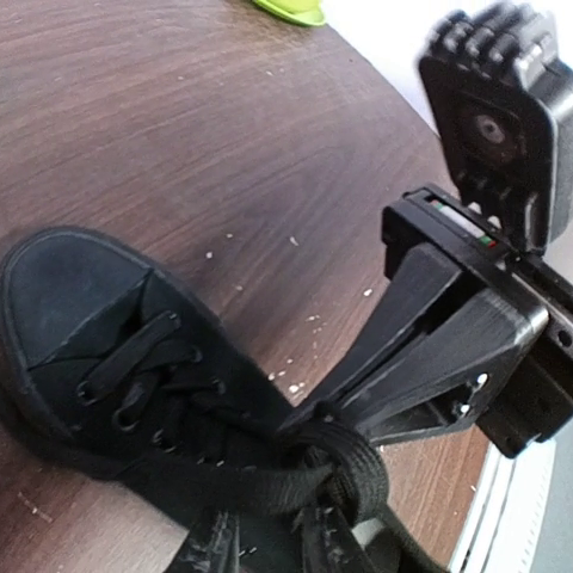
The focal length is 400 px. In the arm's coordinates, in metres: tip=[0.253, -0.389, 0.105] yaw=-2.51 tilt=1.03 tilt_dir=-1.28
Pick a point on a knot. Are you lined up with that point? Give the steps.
Knot: pixel (356, 486)
Spot straight below the gripper: (271, 507)
Gap right in the image ≈ 0.016 m
Gap up in the image ≈ 0.005 m
Image right, in the arm's axes = (cos(yaw), sin(yaw)) = (cos(-2.51), sin(-2.51)) = (-0.807, -0.590)
Image up, in the arm's axes = (-sin(yaw), cos(yaw)) = (0.590, -0.807)
Move = gap right * image right + gap up * image up = 0.016 * (-0.807, -0.590) + 0.005 * (0.590, -0.807) = (-0.010, -0.013) m
New position = tip + move = (0.253, -0.389) + (-0.010, -0.013) = (0.243, -0.402) m
Distance to move = sqrt((-0.010)^2 + (-0.013)^2) = 0.016 m
Lined up (within 0.02 m)? 0.016 < 0.02, so yes
